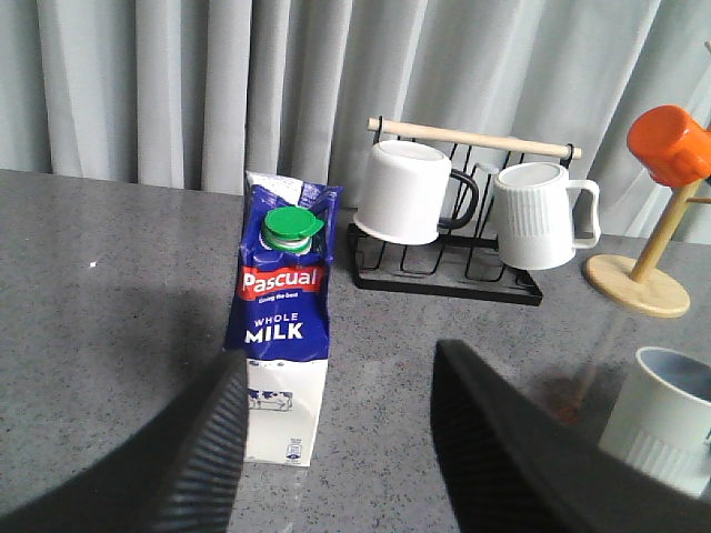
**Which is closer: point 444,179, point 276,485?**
Pretty sure it's point 276,485.

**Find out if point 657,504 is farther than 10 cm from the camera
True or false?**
False.

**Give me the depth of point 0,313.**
Maybe 48.6 cm.

